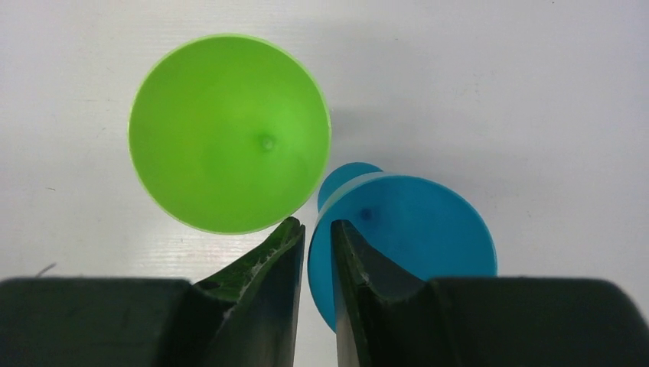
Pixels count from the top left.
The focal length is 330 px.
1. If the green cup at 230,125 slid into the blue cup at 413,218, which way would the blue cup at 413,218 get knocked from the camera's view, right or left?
right
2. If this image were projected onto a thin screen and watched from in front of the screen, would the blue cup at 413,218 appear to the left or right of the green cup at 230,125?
right
